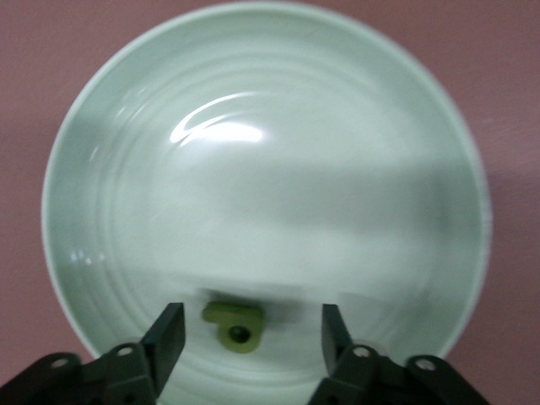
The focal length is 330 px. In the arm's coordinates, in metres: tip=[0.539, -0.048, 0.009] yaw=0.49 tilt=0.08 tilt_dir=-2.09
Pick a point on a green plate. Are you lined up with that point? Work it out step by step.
Green plate: at (278, 134)
Spot straight below the gripper: (253, 326)
Offset right in the image ≈ 0.015 m
Offset up in the image ≈ 0.096 m
Image right, in the arm's axes = (cos(yaw), sin(yaw)) = (cos(0.49), sin(0.49)) = (0.882, 0.471)
Image up, in the arm's axes = (-sin(yaw), cos(yaw)) = (-0.471, 0.882)
Move = offset right · image right + offset up · image up = 0.015 · (0.882, 0.471) + 0.096 · (-0.471, 0.882) = (-0.032, 0.092) m
New position = tip + move = (0.539, -0.048) + (-0.032, 0.092) = (0.507, 0.044) m
Length of the move = √((-0.032)² + 0.092²) = 0.097 m
Lined up (within 0.02 m)? 0.097 ≥ 0.02, so no
